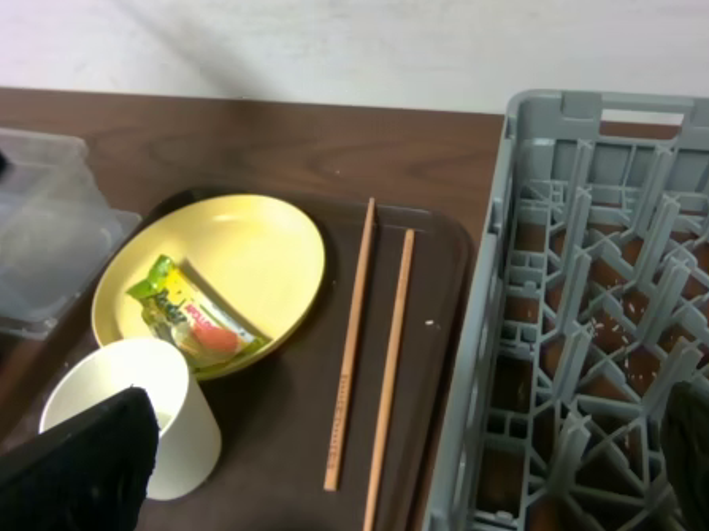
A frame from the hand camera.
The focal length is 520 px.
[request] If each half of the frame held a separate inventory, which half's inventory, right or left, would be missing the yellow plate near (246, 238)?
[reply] Right
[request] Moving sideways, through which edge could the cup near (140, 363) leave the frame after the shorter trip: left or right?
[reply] Left
